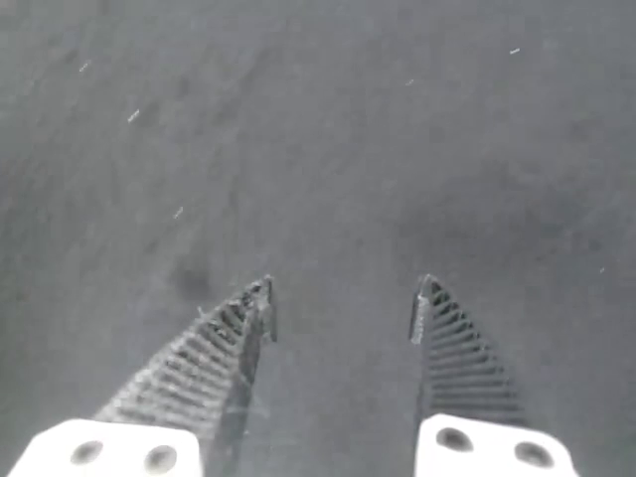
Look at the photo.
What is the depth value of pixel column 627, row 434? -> 0.217 m
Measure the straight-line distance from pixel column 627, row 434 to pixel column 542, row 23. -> 0.196 m
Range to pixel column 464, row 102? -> 0.195 m
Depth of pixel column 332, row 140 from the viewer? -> 0.196 m
